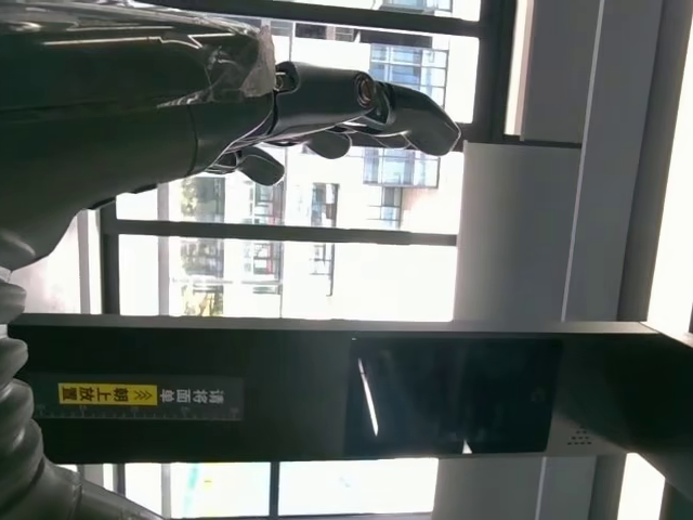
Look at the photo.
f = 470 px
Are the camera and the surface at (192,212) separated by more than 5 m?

no

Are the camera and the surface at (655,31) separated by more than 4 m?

no

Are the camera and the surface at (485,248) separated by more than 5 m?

no

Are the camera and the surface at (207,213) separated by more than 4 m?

no

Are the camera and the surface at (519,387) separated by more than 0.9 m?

no

